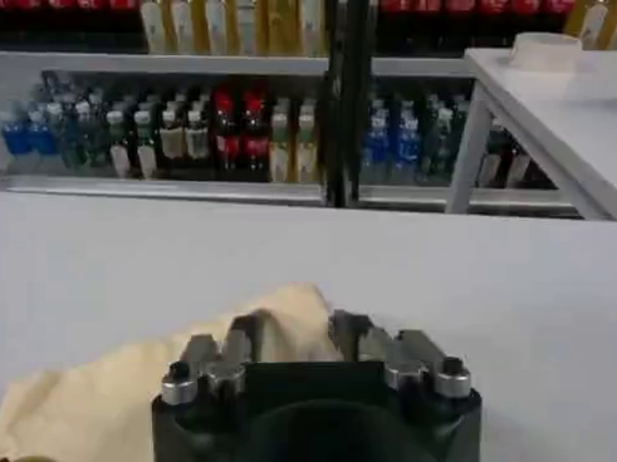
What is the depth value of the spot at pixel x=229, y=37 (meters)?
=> 0.949 m.
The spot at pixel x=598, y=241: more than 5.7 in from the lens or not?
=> Yep.
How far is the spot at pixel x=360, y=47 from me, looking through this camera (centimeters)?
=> 87.6 cm.
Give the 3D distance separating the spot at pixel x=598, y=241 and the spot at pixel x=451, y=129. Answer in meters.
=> 0.849 m.
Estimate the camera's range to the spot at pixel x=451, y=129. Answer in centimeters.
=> 105.7 cm.
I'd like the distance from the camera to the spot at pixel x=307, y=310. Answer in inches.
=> 8.1 in.
